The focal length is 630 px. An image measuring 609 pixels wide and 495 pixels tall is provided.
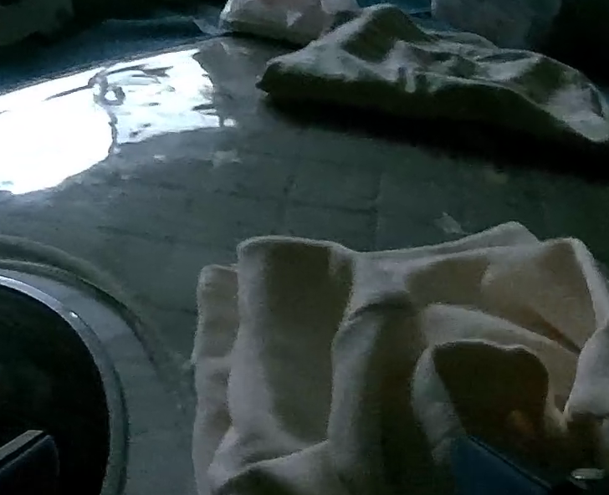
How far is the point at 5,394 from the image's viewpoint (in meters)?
0.251

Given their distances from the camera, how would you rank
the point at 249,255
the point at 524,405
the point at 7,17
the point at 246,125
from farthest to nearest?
the point at 7,17, the point at 246,125, the point at 249,255, the point at 524,405

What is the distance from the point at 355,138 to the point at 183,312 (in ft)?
0.687

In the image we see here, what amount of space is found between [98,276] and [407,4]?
1620 mm

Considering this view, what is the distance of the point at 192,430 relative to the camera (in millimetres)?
231

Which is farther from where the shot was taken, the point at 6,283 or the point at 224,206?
the point at 224,206

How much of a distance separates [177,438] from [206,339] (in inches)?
1.78

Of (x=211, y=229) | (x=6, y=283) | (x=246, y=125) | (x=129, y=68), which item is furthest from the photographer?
(x=129, y=68)

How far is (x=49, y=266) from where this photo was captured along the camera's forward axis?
31.9 centimetres

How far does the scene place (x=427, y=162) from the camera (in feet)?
1.393

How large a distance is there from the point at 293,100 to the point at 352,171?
0.362 ft

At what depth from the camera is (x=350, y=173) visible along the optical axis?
0.408 m

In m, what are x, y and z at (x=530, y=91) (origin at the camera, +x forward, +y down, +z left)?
(0.504, -0.137, -0.197)

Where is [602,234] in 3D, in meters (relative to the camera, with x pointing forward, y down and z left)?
(0.371, -0.011, -0.194)

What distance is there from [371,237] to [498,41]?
4.398ft

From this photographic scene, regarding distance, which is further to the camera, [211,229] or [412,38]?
[412,38]

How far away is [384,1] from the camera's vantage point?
1.739 metres

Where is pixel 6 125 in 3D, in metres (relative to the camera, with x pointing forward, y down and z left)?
(0.449, -0.101, 0.236)

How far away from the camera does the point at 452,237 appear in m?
0.356

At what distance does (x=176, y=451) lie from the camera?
0.235 metres

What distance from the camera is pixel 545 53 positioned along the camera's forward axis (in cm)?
141.4

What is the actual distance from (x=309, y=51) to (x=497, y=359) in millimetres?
378
